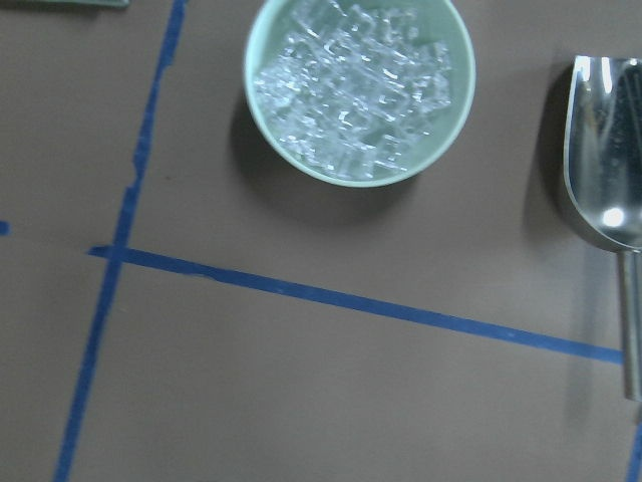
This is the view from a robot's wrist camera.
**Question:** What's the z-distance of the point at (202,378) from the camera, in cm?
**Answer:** 31.8 cm

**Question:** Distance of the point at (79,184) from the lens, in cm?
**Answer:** 31.1 cm

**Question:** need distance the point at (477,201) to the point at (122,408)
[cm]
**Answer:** 28.6 cm

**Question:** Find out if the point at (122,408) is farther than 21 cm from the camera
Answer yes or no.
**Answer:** Yes

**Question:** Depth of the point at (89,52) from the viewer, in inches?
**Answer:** 12.3 in

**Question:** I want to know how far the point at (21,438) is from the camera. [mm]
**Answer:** 308 mm

